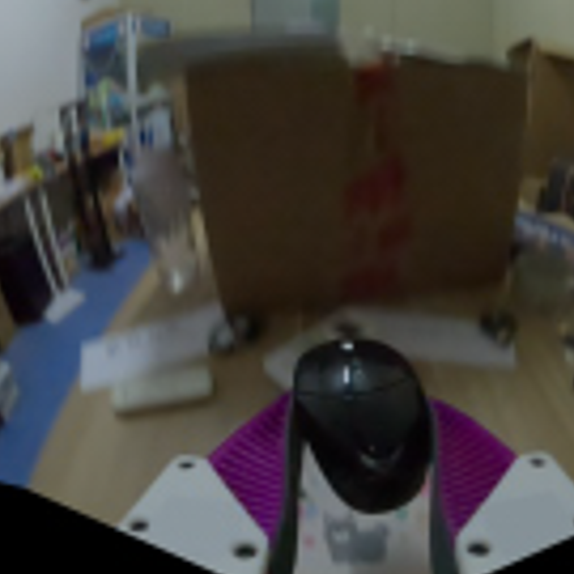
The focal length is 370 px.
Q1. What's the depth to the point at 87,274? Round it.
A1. The depth of the point at 87,274 is 8 ft.

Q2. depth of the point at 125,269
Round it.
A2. The point at 125,269 sits 8 ft from the camera.

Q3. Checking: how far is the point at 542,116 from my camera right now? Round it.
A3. Along the camera's viewing axis, the point at 542,116 is 5 ft out.

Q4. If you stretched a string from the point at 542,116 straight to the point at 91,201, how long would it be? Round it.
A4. The real-world distance between the point at 542,116 and the point at 91,201 is approximately 10 ft.

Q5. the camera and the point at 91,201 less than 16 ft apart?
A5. Yes

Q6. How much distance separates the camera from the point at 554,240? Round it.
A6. The point at 554,240 has a depth from the camera of 2 ft.

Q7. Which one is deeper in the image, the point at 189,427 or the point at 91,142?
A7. Of the pair the point at 91,142 and the point at 189,427, the one farther out is the point at 91,142.

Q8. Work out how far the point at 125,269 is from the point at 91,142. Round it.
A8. The distance from the point at 125,269 to the point at 91,142 is 4 ft.

